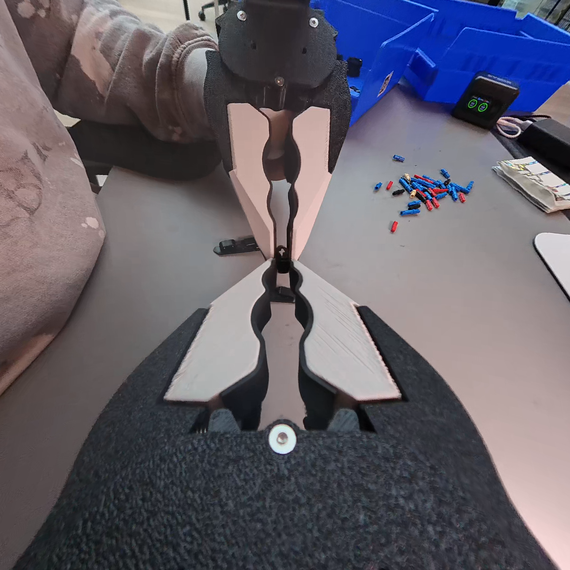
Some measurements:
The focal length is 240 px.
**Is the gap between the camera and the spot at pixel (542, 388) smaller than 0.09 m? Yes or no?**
No.

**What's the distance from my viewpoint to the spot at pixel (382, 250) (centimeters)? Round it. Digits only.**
25

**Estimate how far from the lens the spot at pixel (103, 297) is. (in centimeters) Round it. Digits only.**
19

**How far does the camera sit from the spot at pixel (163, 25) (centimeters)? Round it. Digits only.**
227

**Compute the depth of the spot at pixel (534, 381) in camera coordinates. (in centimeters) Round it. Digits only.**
20

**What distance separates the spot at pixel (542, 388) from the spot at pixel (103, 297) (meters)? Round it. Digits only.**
0.36

